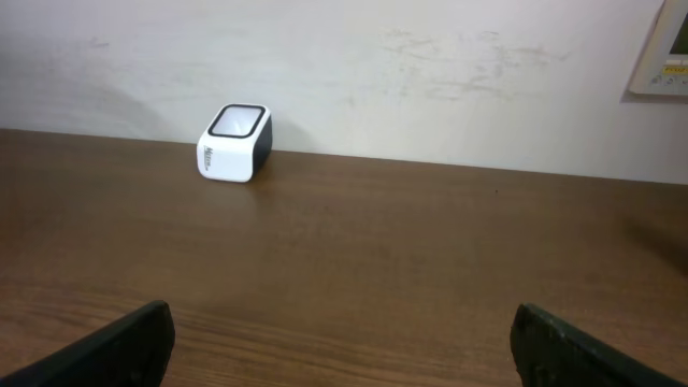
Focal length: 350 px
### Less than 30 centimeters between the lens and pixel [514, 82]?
No

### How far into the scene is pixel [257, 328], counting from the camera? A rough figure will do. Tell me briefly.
Somewhere near 30 centimeters.

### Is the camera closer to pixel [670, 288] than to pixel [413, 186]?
Yes

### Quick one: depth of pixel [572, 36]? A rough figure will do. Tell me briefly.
50 centimeters, roughly.

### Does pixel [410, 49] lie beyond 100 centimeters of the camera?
No

